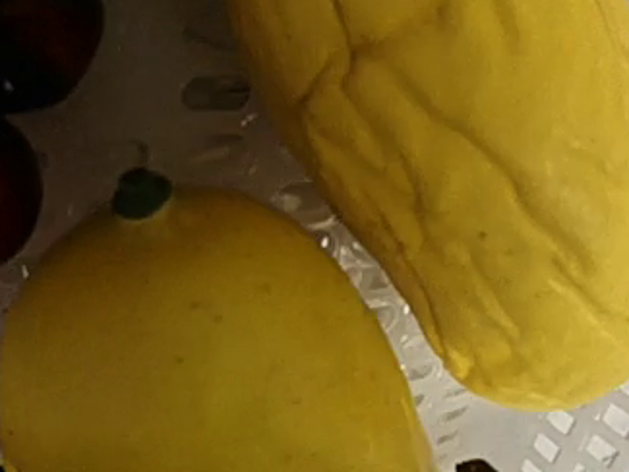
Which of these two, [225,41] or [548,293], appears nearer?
[548,293]

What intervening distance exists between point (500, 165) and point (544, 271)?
1.5 centimetres

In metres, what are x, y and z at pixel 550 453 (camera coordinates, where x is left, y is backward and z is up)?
(-0.062, -0.159, -0.057)

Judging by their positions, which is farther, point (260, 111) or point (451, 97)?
point (260, 111)

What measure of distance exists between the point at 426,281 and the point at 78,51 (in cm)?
4.7

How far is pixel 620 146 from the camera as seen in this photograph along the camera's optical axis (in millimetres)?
64

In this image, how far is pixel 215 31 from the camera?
0.303 feet

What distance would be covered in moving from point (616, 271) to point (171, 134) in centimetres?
6.7

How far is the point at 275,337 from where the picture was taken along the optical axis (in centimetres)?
7.9

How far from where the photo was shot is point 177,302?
0.077m

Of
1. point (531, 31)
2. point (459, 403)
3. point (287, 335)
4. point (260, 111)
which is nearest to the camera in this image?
point (531, 31)

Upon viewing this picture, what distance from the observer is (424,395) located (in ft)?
0.510

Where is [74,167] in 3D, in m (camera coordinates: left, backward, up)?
(0.037, -0.096, 0.010)

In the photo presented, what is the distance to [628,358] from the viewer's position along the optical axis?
8.2cm

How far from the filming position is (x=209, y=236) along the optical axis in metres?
0.082

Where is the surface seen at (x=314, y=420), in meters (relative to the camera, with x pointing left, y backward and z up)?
(0.000, -0.078, -0.023)

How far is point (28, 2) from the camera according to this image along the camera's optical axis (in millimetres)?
57

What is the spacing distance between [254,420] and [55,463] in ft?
0.086

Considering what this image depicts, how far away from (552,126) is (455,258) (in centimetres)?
1.8

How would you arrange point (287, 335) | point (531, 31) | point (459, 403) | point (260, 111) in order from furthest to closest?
point (459, 403), point (260, 111), point (287, 335), point (531, 31)

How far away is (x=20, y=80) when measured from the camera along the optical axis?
62 millimetres

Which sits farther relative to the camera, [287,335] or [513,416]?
[513,416]

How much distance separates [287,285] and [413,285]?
16 millimetres
